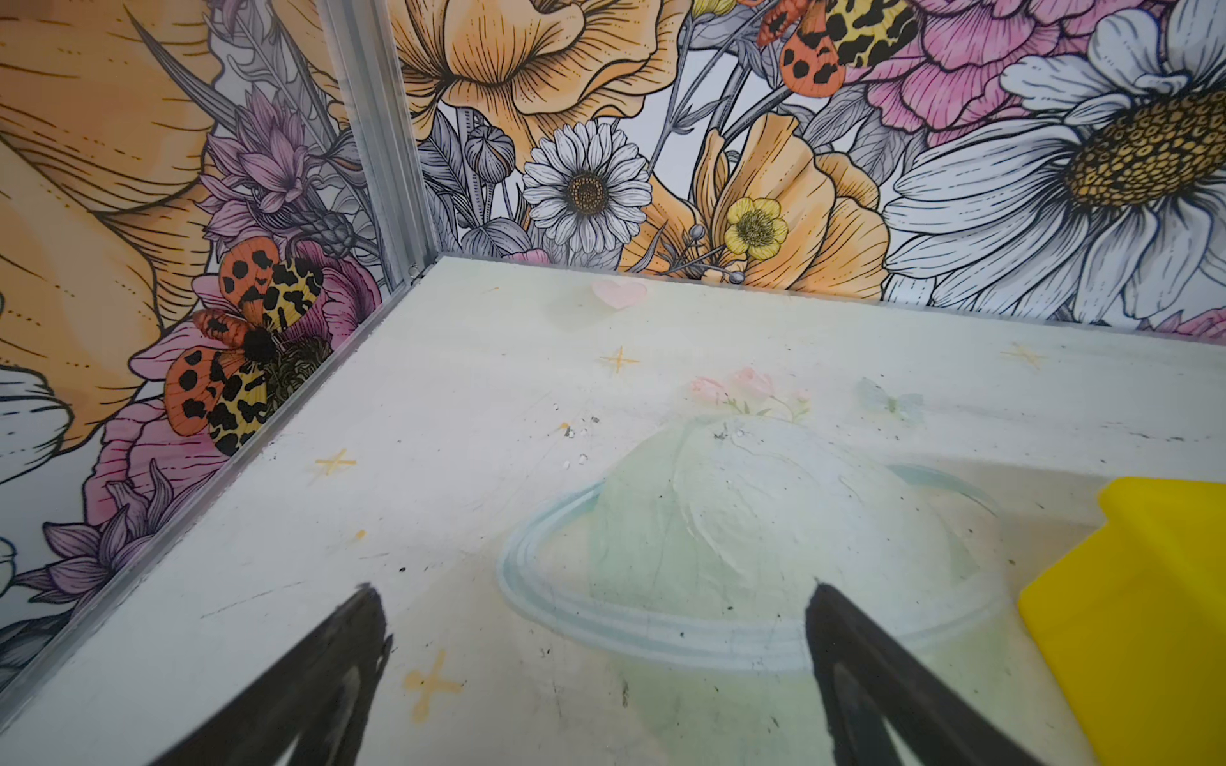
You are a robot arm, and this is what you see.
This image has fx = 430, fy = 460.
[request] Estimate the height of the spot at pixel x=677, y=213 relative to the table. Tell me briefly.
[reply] It's 0.048 m up.
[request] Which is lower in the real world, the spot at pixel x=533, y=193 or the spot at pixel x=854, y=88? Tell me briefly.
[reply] The spot at pixel x=533, y=193 is lower.
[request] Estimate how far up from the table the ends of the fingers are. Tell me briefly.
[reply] The tips are 0.107 m up.
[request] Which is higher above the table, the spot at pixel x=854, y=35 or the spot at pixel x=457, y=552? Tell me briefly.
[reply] The spot at pixel x=854, y=35 is higher.
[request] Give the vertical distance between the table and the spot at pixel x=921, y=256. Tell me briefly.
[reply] It's 0.032 m up.
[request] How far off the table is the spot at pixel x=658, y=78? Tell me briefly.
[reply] It's 0.153 m up.
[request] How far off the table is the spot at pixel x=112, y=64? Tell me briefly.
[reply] It's 0.173 m up.
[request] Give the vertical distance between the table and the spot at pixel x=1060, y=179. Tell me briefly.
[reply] Its height is 0.103 m.
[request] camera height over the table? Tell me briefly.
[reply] It's 0.206 m up.
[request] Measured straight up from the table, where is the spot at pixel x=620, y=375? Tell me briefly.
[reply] Its height is 0.000 m.
